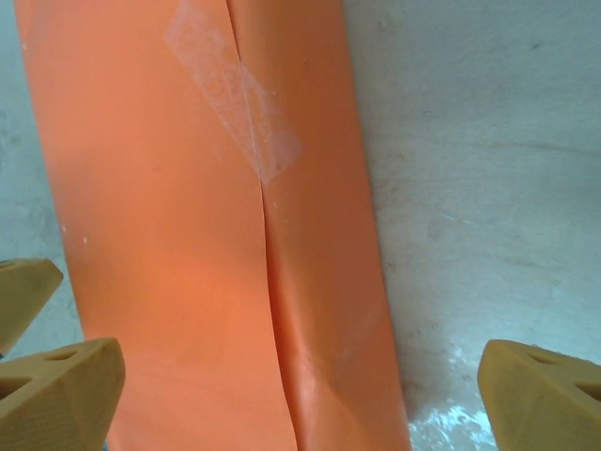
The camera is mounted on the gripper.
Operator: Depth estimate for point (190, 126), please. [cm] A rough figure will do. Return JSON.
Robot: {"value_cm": 13}
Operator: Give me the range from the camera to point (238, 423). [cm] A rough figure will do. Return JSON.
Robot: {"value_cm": 14}
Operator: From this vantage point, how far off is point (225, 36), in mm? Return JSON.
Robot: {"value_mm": 113}
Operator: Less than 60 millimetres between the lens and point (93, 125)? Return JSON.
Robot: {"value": false}
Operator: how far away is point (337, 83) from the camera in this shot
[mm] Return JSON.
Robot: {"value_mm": 145}
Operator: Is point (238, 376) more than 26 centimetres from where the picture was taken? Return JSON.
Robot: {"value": false}
